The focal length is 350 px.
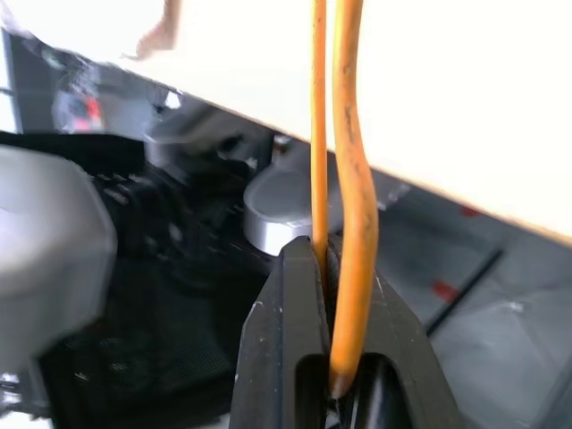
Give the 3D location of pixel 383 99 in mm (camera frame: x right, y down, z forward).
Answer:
(32, -36, 110)

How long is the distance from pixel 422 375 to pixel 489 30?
82 millimetres

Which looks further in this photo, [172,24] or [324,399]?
[172,24]

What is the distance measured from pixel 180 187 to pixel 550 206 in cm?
30.0

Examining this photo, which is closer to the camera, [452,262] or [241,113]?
[241,113]

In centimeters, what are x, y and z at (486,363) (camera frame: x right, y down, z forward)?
(49.3, 35.5, 83.2)

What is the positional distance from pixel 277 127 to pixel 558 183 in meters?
0.101

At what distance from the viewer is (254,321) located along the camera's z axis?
0.066m

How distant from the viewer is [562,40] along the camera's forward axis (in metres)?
0.076

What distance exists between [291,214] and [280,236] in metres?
0.022

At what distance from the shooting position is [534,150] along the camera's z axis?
8.4 cm

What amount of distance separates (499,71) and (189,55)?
0.152 meters

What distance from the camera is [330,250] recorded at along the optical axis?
0.083 m

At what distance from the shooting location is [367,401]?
61mm

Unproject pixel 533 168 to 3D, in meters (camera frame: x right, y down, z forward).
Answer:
(0.062, -0.012, 0.085)

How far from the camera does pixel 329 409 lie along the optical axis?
0.068 m

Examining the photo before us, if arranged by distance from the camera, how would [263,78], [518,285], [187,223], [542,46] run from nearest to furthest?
[542,46] → [263,78] → [187,223] → [518,285]

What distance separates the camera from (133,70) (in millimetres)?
227

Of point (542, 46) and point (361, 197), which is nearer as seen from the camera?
point (361, 197)

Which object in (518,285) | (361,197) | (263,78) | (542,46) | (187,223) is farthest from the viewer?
(518,285)

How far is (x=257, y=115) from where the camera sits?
0.516ft

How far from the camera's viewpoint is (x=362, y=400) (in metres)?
0.062

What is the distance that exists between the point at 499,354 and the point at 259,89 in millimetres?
926
